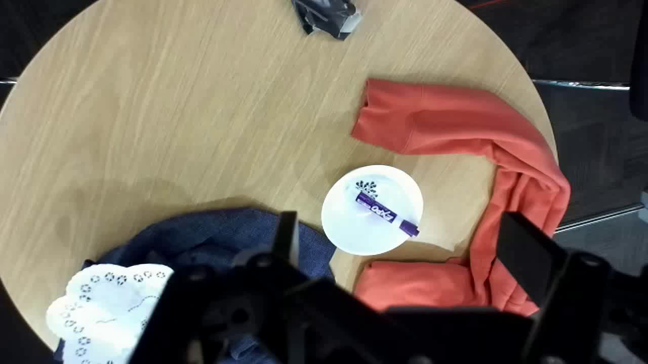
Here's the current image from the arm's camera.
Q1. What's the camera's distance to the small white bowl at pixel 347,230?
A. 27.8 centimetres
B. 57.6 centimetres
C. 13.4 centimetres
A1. B

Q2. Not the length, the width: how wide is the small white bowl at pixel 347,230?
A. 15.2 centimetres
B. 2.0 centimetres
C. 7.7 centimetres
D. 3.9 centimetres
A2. A

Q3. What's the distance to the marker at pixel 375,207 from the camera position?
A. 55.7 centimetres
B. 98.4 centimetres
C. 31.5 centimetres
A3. A

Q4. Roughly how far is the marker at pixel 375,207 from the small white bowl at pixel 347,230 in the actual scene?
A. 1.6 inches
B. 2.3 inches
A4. B

